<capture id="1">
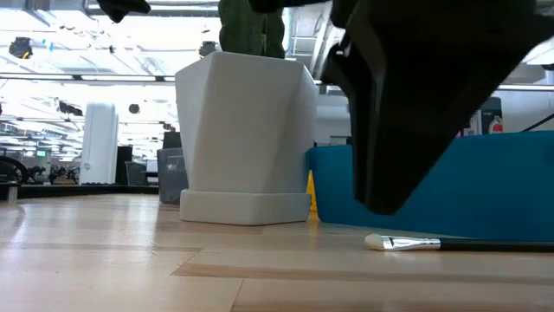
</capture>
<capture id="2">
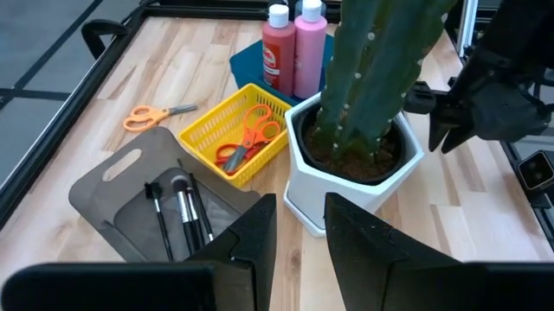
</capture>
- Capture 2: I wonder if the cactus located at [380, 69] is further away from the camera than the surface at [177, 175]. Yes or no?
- No
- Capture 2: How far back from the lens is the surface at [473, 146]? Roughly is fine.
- ~0.45 m
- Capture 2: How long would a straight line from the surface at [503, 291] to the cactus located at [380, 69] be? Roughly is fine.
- ~0.18 m
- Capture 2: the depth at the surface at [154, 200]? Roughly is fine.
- ~0.39 m
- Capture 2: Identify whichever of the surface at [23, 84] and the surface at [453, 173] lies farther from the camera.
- The surface at [23, 84]
